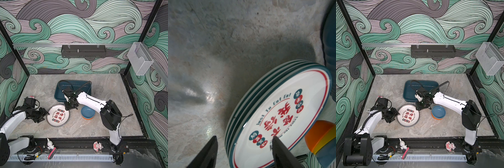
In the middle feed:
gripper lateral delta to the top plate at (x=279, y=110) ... Right by 5.8 cm.
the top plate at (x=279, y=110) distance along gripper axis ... 5.8 cm.
